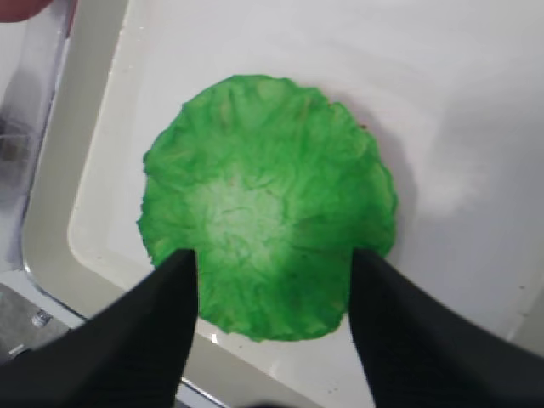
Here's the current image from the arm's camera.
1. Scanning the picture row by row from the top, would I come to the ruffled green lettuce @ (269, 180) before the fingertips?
yes
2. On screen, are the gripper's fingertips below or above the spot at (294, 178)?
below
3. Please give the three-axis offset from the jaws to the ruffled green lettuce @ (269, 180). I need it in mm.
2 mm to the left, 4 mm up and 69 mm forward
